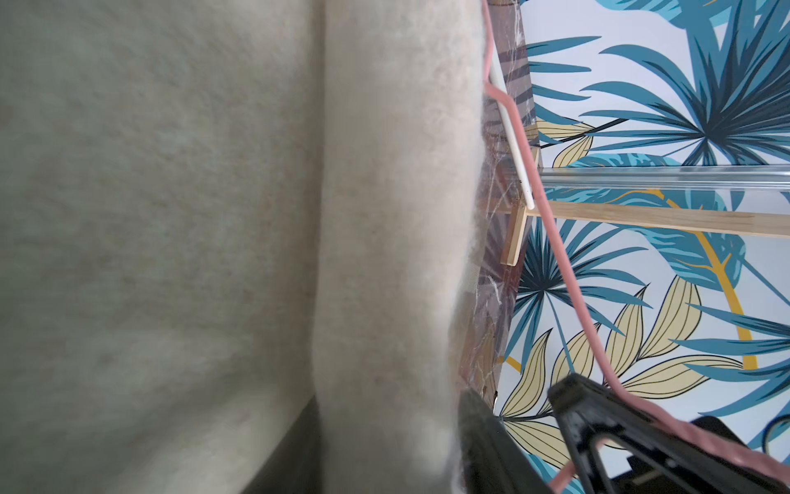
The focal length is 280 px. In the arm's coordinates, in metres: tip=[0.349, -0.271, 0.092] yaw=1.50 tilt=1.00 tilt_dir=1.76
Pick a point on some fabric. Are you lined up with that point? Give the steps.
Fabric: at (166, 199)
Spot straight below the gripper: (309, 357)
Error right in the image: about -0.039 m
Error up in the image: about 0.066 m
Image right, in the arm's axes = (cos(yaw), sin(yaw)) = (cos(1.50), sin(1.50)) = (0.071, 0.997)
Image up, in the arm's axes = (-sin(yaw), cos(yaw)) = (-0.997, 0.071)
Move = error right * image right + error up * image up = -0.039 * (0.071, 0.997) + 0.066 * (-0.997, 0.071) = (-0.069, -0.034) m
New position = tip + move = (0.349, -0.271) + (-0.069, -0.034) = (0.280, -0.305) m
Length of the move = sqrt((-0.069)^2 + (-0.034)^2) = 0.077 m
Lined up (within 0.02 m)? 0.077 >= 0.02, so no
